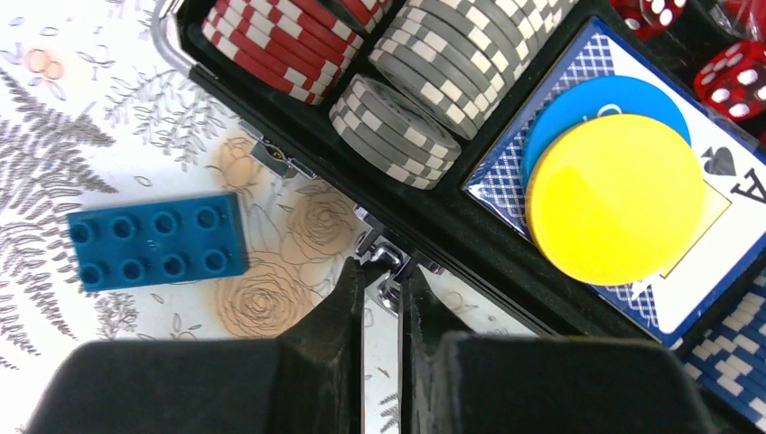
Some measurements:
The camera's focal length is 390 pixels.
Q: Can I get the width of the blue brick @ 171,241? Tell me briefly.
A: I'd put it at 3.1 centimeters.
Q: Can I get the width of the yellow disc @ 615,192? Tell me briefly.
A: I'd put it at 5.2 centimeters.
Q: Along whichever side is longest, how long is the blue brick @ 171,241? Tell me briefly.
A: That's around 6.5 centimeters.
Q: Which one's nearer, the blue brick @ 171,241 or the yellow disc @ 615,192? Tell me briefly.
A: The yellow disc is in front.
